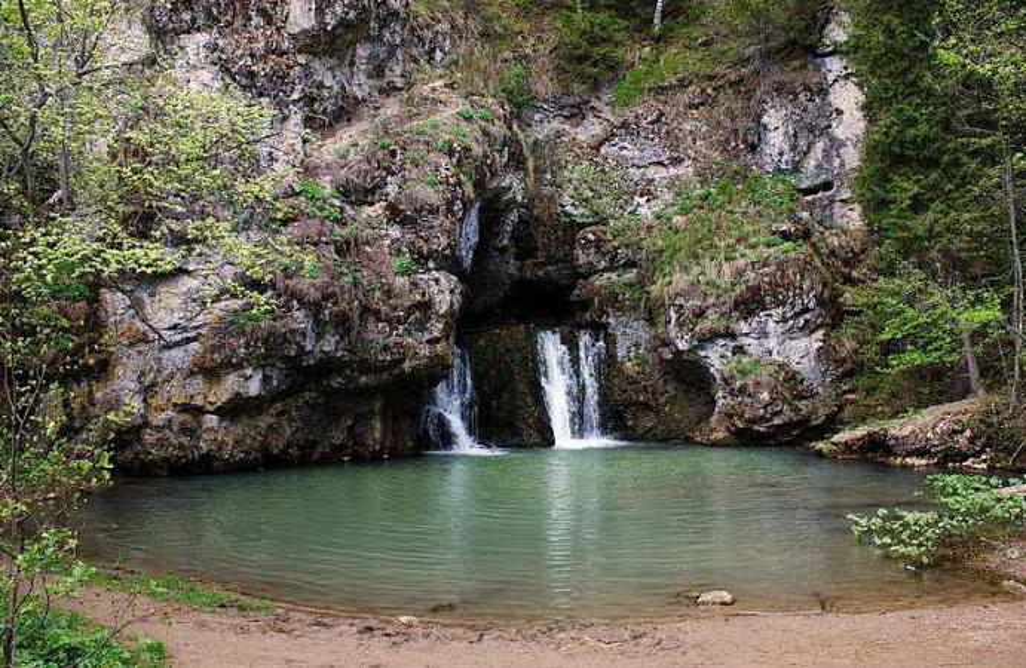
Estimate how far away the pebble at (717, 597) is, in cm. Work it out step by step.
Edge pixels: (696, 599), (735, 600)
Real size ≈ 40.7 cm
Size in pixels = √((735 − 696)² + (600 − 599)²) = 39 px
Focal length ≈ 750 px
Depth = focal length × real size / size in pixels = 750 × 40.7 / 39 = 782.7 cm
